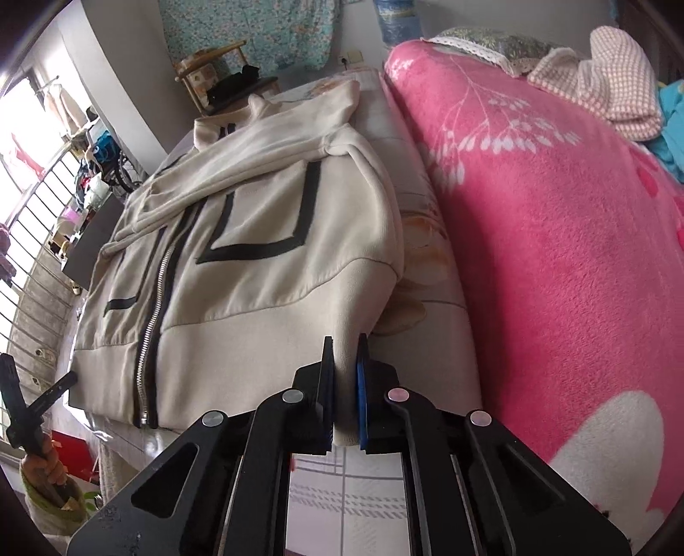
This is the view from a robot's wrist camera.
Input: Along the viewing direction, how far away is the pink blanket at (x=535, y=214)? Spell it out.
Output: Six inches.
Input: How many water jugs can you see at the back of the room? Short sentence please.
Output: There is one water jug at the back.
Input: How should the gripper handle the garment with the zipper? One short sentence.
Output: Pinch the fabric gently at an edge and keep the jaws off the zipper teeth so it doesn't snag.
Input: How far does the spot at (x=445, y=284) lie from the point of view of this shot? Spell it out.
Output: Six inches.
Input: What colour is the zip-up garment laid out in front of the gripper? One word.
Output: Beige
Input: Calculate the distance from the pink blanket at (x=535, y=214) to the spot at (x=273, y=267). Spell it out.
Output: Eight inches.
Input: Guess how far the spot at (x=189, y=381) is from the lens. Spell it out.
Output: Seven inches.
